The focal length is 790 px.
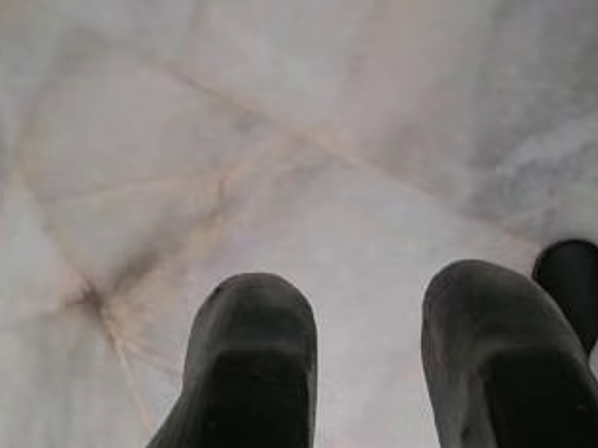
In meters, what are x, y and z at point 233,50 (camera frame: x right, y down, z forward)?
(-0.055, -0.147, 0.685)

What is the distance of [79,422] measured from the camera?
725 millimetres

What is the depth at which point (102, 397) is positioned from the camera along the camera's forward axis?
719mm

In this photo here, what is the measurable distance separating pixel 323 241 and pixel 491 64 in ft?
0.649

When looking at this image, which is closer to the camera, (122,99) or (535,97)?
(535,97)

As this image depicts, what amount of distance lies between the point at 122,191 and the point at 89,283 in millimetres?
90

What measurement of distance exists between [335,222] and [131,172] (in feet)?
0.621

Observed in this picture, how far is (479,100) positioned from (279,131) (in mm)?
168

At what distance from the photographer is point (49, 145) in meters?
0.724

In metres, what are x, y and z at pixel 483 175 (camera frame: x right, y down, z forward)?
(0.150, -0.038, 0.636)

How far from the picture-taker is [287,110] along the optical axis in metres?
0.674

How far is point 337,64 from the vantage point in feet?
2.177

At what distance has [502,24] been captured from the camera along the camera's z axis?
0.630 m

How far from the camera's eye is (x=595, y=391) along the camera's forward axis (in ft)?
0.241

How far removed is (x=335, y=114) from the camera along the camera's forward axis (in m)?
0.664

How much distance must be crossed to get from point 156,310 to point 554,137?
37.0 centimetres

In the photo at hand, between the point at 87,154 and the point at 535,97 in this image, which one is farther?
the point at 87,154

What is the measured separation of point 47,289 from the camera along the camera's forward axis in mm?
728

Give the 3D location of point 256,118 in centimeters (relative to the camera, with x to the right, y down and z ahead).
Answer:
(-3.5, -9.0, 68.0)

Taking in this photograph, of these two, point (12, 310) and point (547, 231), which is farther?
point (12, 310)

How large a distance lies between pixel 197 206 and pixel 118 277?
0.325ft
